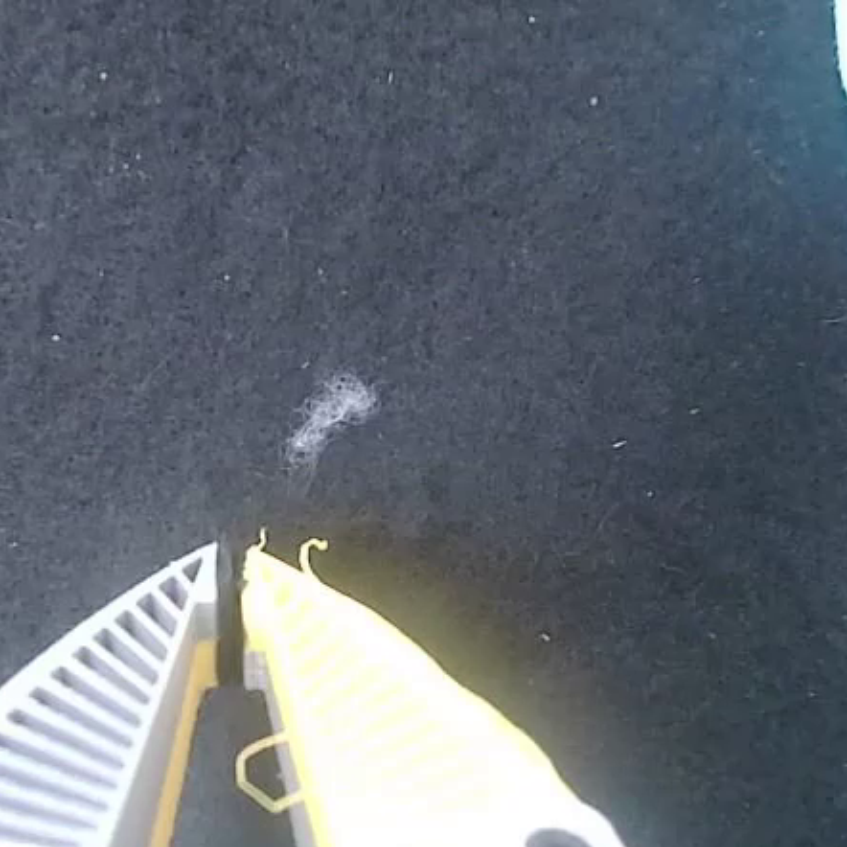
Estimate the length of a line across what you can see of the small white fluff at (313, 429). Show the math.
Actual size ≈ 1.9 cm
Edges: (286, 458), (363, 380)
Apparent size = √((363 - 286)² + (458 - 380)²) = 110 px
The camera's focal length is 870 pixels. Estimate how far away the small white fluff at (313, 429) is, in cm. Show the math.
Distance = focal length · actual size / apparent size = 870 · 1.9 / 110 = 15.0 cm
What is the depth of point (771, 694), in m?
0.148
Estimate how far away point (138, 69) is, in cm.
16.2
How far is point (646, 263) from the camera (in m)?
0.158
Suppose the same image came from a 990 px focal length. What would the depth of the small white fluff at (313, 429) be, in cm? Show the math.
Distance = focal length · actual size / apparent size = 990 · 1.9 / 110 = 17.1 cm
